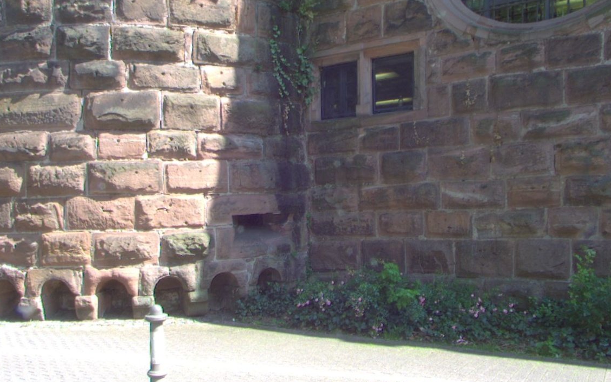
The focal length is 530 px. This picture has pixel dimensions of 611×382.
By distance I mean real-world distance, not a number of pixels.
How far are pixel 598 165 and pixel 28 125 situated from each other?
22.8 feet

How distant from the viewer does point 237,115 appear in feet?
23.9

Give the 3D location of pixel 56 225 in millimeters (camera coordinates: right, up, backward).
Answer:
(-3159, -424, -6657)

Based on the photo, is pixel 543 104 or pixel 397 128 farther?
pixel 397 128

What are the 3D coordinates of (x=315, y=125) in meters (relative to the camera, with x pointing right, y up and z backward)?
(0.14, 0.95, -8.09)

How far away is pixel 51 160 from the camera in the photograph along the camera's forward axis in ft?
22.0

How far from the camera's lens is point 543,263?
6.45 metres

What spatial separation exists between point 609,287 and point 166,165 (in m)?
5.31

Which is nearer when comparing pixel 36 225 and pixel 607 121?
pixel 607 121

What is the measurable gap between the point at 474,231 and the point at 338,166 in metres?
2.13

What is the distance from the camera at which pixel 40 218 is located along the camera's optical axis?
6.65 meters

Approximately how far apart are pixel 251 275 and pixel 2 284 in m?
3.31

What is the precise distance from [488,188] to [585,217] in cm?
114

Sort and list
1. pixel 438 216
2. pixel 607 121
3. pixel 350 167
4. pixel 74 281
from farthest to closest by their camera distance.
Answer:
1. pixel 350 167
2. pixel 438 216
3. pixel 74 281
4. pixel 607 121

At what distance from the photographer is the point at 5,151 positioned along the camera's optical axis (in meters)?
6.71

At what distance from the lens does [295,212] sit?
793cm

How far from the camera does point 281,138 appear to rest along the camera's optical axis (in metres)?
7.74

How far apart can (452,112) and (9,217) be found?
19.3 feet

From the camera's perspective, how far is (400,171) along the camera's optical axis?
7.30 m

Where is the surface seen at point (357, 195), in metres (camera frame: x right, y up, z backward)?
(0.75, -0.06, -7.75)

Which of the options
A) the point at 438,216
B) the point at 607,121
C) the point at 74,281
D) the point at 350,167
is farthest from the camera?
the point at 350,167

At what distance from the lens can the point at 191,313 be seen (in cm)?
701
